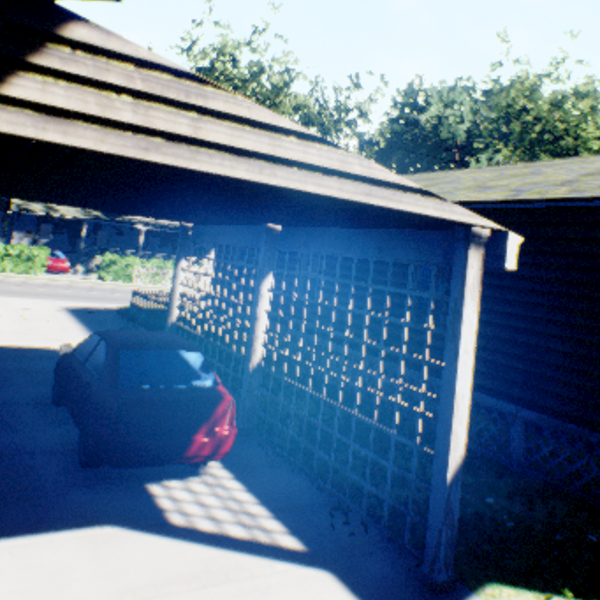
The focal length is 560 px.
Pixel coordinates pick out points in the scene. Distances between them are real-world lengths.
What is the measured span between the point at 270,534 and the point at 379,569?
128 cm

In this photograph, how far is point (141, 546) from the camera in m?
6.40

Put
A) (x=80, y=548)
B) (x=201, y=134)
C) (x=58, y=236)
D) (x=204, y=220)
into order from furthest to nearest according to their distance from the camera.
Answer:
(x=58, y=236) → (x=204, y=220) → (x=80, y=548) → (x=201, y=134)

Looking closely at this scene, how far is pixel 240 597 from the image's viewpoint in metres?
5.73

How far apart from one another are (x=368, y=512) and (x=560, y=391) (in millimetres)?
3925

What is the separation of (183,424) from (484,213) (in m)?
6.79

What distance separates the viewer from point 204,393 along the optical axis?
812 cm

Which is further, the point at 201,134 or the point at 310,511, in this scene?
the point at 310,511

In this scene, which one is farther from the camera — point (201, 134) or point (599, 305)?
point (599, 305)

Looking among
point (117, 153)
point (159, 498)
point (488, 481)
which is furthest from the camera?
point (488, 481)

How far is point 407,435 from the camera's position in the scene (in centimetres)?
1151

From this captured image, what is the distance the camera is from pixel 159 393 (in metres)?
7.83

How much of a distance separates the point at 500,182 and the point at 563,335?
153 inches

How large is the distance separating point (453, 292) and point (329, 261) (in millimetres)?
9538

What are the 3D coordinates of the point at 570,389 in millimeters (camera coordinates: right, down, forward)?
(4345, 1349, 9216)

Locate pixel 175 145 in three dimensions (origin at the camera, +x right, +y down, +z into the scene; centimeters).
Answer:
(-92, -117, 406)

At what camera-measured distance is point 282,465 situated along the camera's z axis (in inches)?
360

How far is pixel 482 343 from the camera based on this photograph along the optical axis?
35.4ft

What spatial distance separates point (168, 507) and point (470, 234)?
15.8ft

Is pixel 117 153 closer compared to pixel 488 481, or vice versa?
pixel 117 153

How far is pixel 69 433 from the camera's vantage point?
9.41m

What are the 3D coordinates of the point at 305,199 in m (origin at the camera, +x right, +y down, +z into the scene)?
(0.06, -0.98, 5.22)

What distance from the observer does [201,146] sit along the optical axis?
13.7 ft
